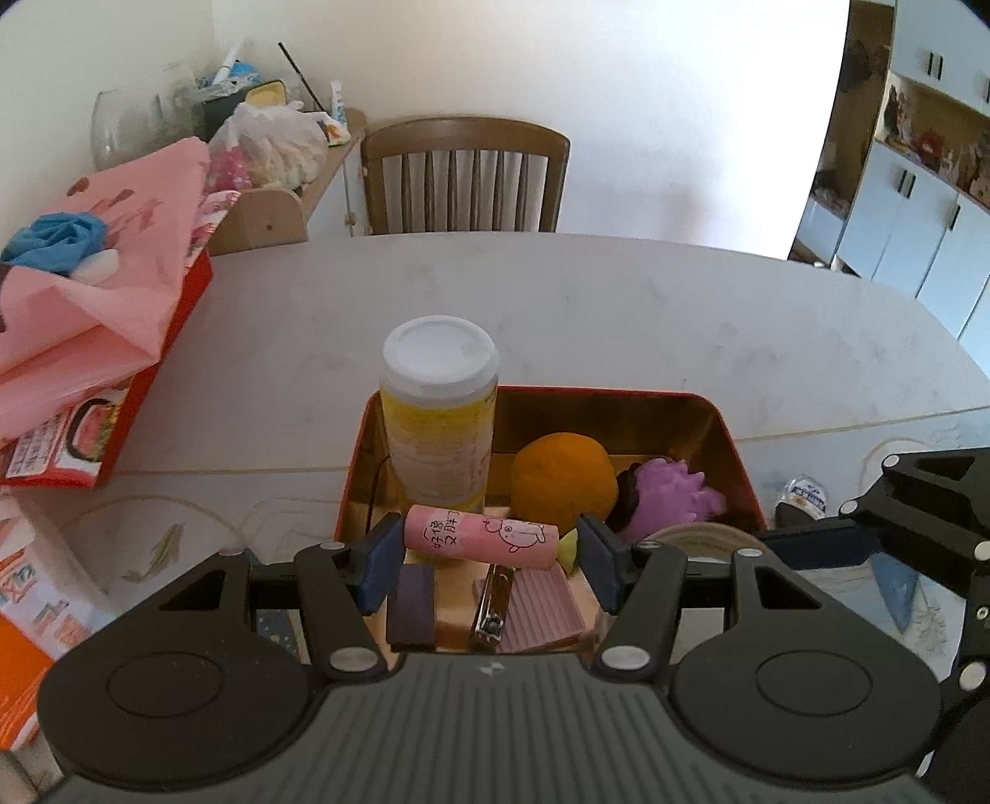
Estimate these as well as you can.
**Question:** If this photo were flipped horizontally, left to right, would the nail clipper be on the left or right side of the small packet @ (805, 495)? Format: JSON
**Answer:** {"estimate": "right"}

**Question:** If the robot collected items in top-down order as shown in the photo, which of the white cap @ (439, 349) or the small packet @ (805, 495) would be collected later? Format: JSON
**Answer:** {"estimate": "the small packet"}

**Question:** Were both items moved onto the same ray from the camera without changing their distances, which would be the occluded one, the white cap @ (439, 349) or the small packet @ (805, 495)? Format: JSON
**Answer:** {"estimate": "the small packet"}

